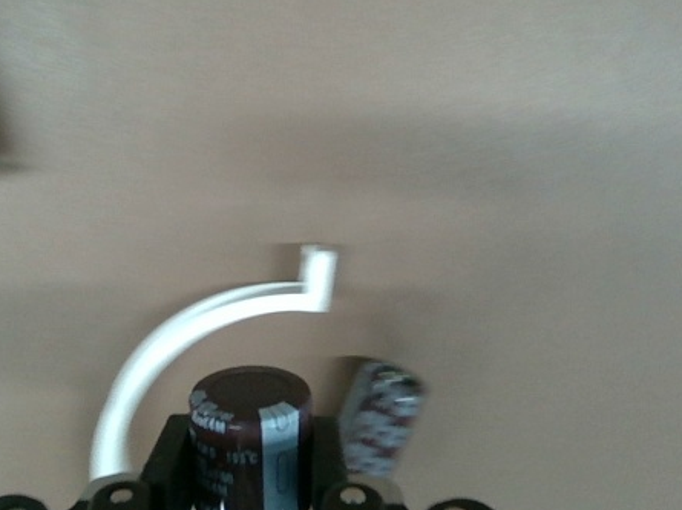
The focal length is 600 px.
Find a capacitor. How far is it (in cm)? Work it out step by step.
Location: (383, 400)
Edge pixels: (344, 407), (410, 433)
Span in pixels = √((410 − 344)² + (433 − 407)²) = 71 px
Actual span ≈ 3.1 cm
Distance = focal length × actual span ÷ span in pixels = 600 × 3.1 ÷ 71 = 26.2 cm
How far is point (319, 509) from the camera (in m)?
0.125
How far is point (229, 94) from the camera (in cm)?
24.8
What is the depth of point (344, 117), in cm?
25.5
